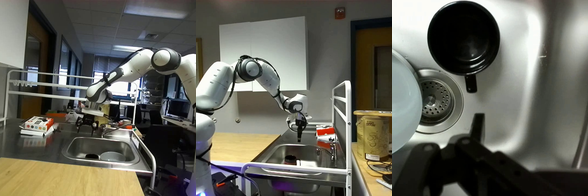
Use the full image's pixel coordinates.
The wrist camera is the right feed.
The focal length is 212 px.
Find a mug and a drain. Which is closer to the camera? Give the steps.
Mug: pixel (463, 38), depth ≈ 28.5 cm
Drain: pixel (435, 98), depth ≈ 37.4 cm
Comparison: 28.5 < 37.4
Closer: mug
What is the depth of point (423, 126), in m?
0.383
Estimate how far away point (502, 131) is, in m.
0.406
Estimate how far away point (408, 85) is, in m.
0.359
